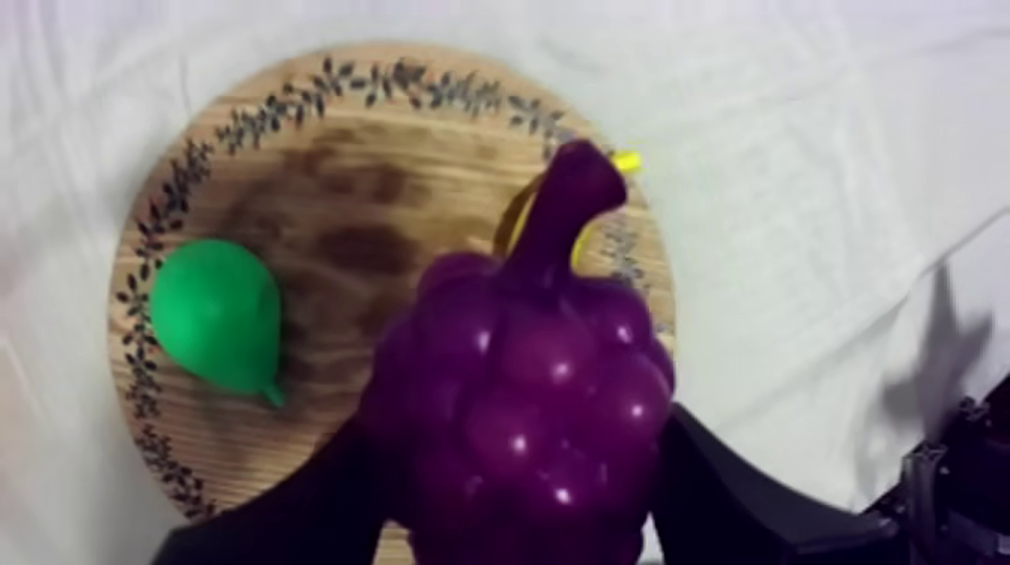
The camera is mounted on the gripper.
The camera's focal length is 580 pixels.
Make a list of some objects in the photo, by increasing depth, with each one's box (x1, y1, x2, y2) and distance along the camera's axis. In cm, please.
1. green toy pear: [150, 239, 284, 407], 23.3 cm
2. round wooden board: [108, 44, 673, 520], 29.5 cm

